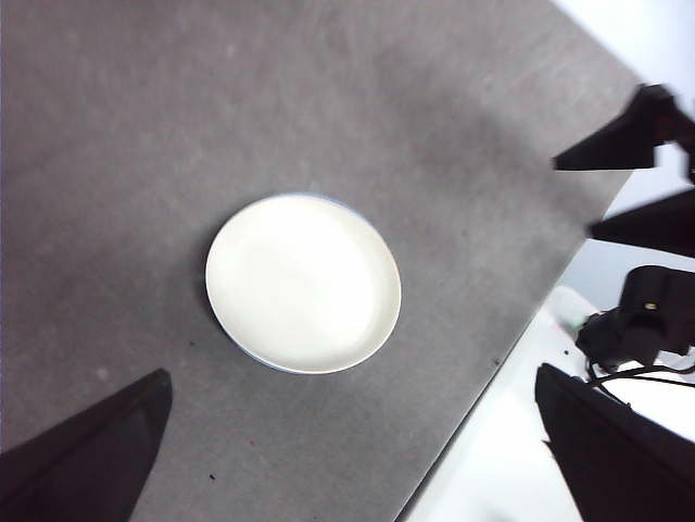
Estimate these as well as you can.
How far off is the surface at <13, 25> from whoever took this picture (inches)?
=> 22.4 inches
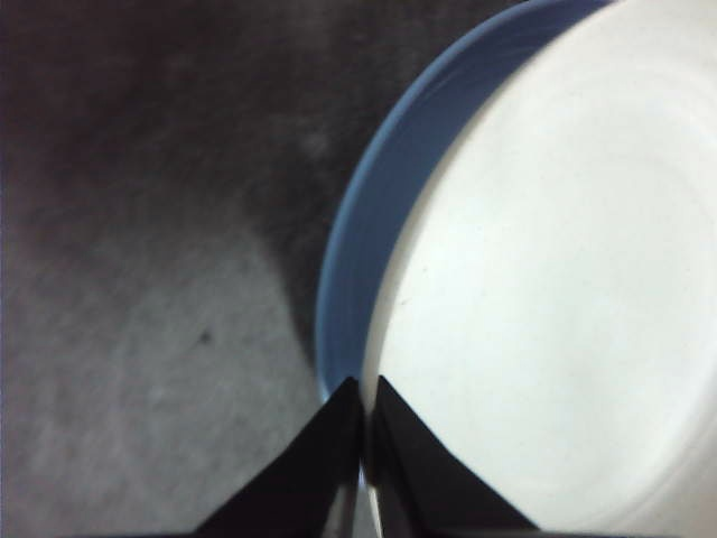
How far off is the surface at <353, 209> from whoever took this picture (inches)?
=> 6.9 inches
